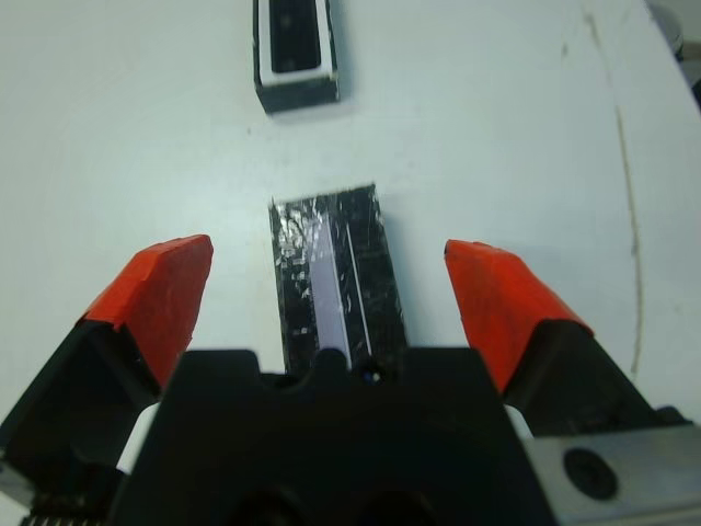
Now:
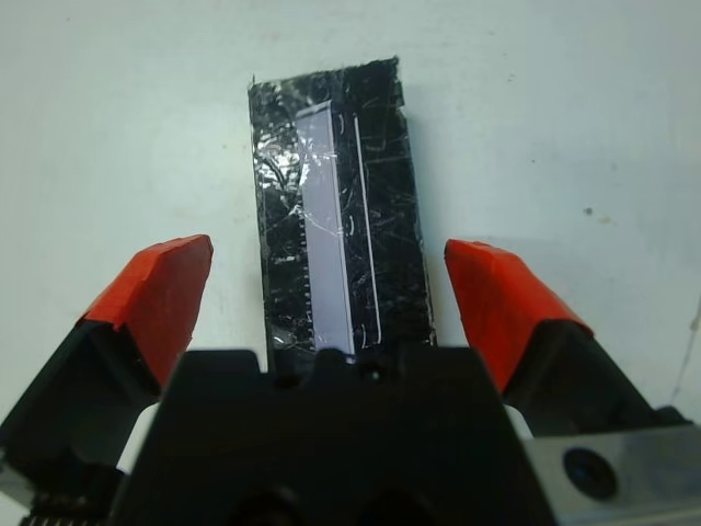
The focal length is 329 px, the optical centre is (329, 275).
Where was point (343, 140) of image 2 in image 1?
[340, 239]
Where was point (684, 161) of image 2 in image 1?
[610, 234]
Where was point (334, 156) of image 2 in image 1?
[334, 250]
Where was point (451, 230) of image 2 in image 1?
[430, 300]
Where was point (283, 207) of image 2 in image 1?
[297, 290]
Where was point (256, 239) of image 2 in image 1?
[275, 314]
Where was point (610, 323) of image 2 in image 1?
hidden
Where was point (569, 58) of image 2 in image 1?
[507, 164]
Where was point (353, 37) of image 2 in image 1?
[343, 159]
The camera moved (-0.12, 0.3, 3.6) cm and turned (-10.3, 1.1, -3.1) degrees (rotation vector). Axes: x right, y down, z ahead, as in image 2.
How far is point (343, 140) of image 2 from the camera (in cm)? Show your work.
Same point in image 1: (340, 239)
Lens distortion: small
Without the rotation = (340, 239) rotated by (10.3, -1.1, 3.1) degrees = (338, 178)
Parallax in y = 178 − 140 = 38 px
Pixels from centre = 178 − 275 = -97 px
Depth = (focal length × move down − pixels from centre × move ahead) ÷ parallax = (329 × 0.3 − (-97) × 3.6) ÷ 38 = (98.7 − (-349.2)) ÷ 38 = 447.9 ÷ 38 = 11.8 cm
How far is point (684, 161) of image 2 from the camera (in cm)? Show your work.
Same point in image 1: (610, 234)
Lens distortion: too large to triangulate
Depth ≈ 12.8 cm
